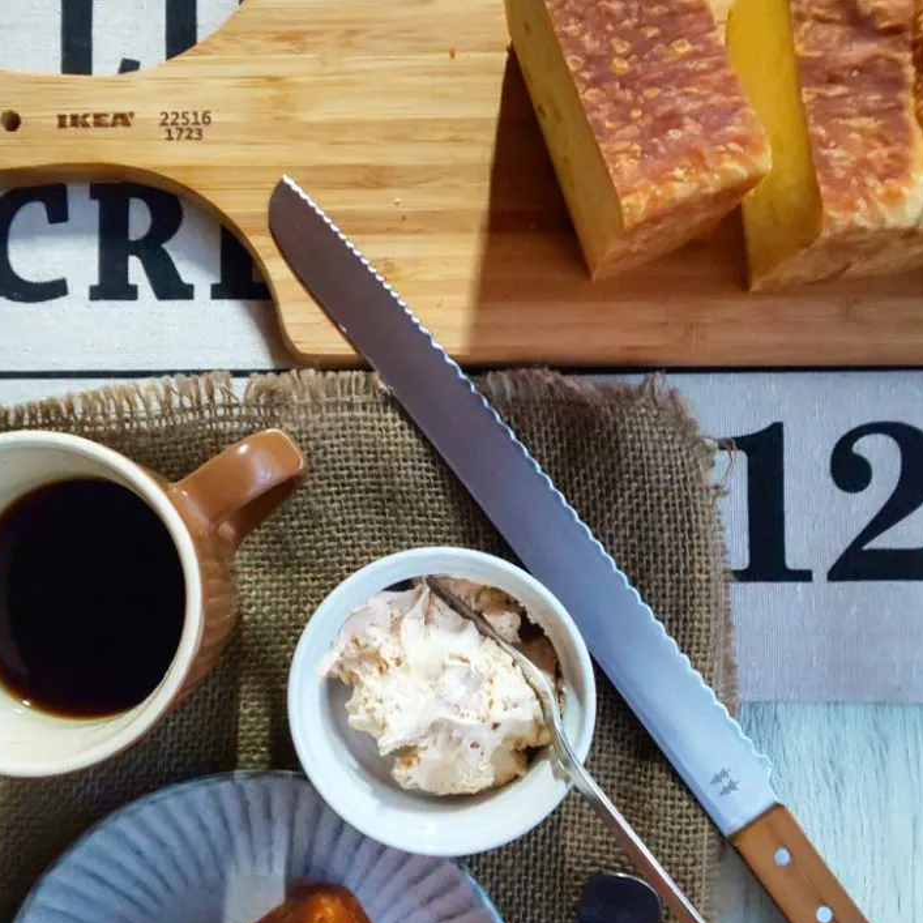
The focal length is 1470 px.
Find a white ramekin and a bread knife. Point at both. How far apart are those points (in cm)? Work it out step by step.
White ramekin: pixel (357, 751), depth ≈ 40.0 cm
Bread knife: pixel (644, 671), depth ≈ 43.5 cm
Difference in the image plane ≈ 8.5 cm
Depth difference = 43.5 − 40.0 = 3.5 cm
Distance = √(difference in the image plane² + depth difference²) = √(8.5² + 3.5²) = 9.2 cm
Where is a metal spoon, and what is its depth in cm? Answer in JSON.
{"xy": [622, 827], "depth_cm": 39.6}
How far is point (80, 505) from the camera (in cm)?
38.7
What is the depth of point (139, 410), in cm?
45.5
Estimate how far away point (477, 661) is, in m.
0.388
